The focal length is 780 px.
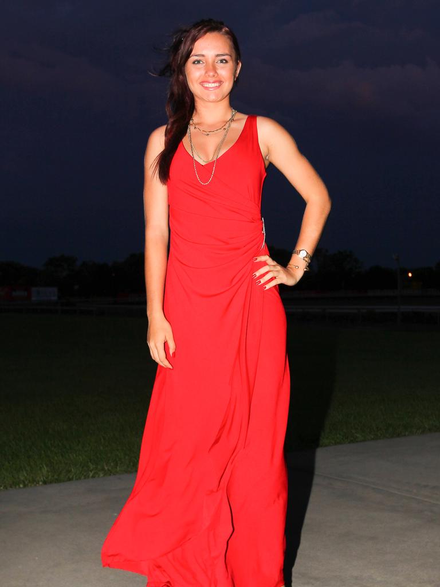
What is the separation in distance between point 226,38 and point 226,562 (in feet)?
6.59

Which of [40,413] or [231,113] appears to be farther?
[40,413]

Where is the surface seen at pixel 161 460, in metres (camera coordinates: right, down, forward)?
(-0.23, 0.64, 2.99)

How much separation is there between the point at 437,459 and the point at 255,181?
3.44 meters

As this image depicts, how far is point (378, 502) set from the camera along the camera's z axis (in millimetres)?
4594

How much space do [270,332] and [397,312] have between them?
1286 inches

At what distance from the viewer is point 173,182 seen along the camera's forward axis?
9.84ft

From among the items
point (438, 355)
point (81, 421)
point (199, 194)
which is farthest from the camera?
point (438, 355)

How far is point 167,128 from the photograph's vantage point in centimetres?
312

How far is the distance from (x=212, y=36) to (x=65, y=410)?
260 inches

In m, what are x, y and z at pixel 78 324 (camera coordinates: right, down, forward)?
(-5.94, 1.29, 32.72)

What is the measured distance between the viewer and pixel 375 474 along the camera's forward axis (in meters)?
5.22

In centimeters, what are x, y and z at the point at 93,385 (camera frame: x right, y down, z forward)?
(-189, 137, 1163)

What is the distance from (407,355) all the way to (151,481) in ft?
46.4

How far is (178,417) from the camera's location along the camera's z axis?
116 inches

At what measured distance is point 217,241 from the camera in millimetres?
2904

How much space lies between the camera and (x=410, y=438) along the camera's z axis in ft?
21.1

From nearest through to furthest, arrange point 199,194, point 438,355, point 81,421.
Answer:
1. point 199,194
2. point 81,421
3. point 438,355

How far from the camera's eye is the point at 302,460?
5.64m

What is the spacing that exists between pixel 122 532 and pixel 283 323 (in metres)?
1.04

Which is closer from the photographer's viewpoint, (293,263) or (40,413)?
(293,263)

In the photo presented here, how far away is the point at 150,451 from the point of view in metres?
3.07

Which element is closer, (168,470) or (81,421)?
(168,470)
